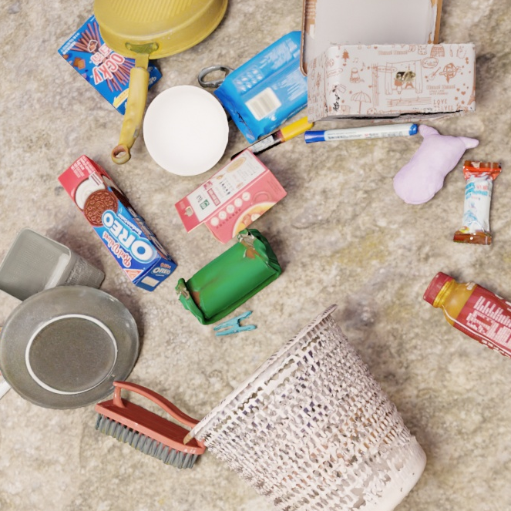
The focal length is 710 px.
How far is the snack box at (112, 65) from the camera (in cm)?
106.5
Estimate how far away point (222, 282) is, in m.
0.846
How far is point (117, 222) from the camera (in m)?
0.950
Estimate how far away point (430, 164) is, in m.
0.863
